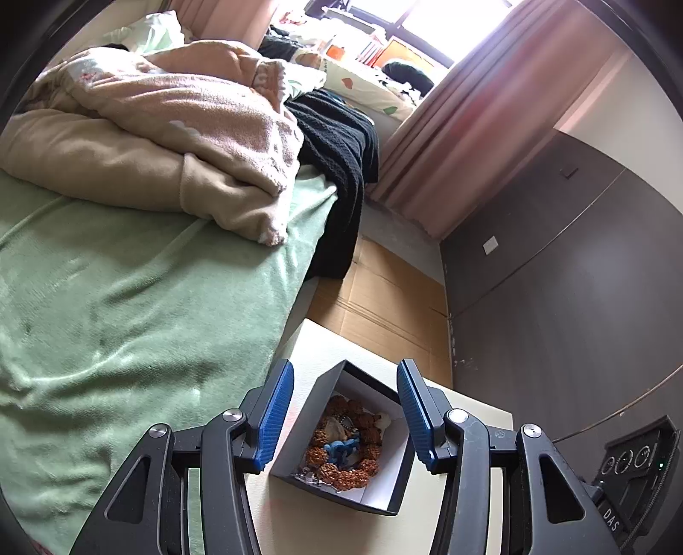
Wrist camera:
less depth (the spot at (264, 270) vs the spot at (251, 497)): The spot at (251, 497).
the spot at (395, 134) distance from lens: 1.17 meters.
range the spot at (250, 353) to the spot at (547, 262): 1.09 meters.
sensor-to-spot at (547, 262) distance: 0.82 meters.
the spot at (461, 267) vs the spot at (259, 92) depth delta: 1.01 meters.
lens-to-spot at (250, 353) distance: 0.25 meters.
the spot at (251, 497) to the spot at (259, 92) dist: 0.59 meters.
